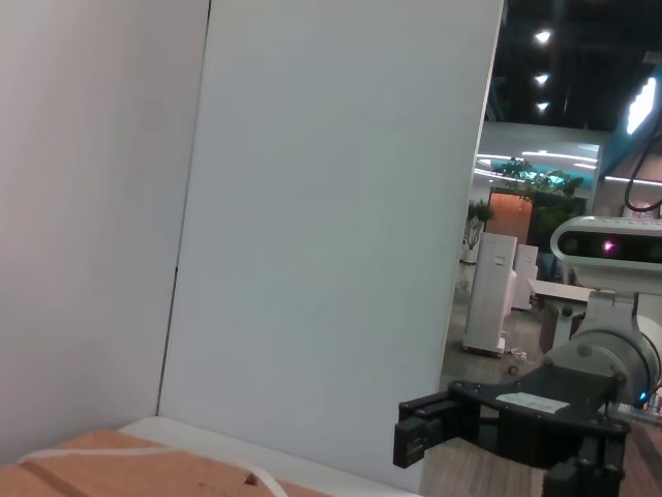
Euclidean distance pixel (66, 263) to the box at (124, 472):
13 inches
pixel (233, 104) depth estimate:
32 inches
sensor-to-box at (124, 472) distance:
18 inches
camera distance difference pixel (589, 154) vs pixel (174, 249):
127 inches
